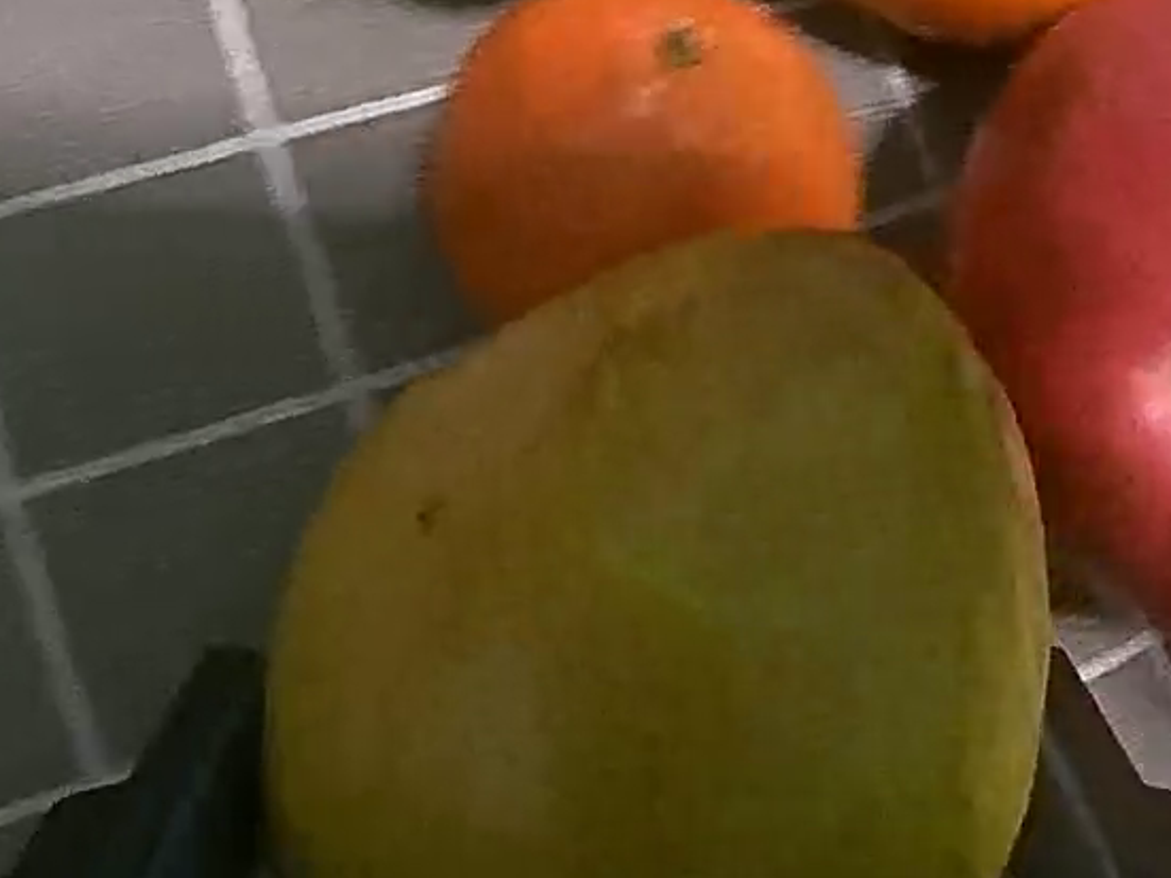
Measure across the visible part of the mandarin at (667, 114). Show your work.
Physical span ≈ 4.2 cm
Endpoints: (419, 181), (823, 72)
Apparent span = sqrt((823 - 419)^2 + (181 - 72)^2) = 418 px
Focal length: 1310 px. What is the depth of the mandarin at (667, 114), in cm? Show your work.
Depth = focal length * physical span / apparent span = 1310 * 4.2 / 418 = 13.2 cm
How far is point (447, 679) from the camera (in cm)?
8.2
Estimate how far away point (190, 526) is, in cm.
13.4
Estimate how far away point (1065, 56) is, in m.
0.121
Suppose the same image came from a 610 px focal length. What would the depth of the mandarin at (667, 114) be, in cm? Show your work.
Depth = focal length * physical span / apparent span = 610 * 4.2 / 418 = 6.1 cm
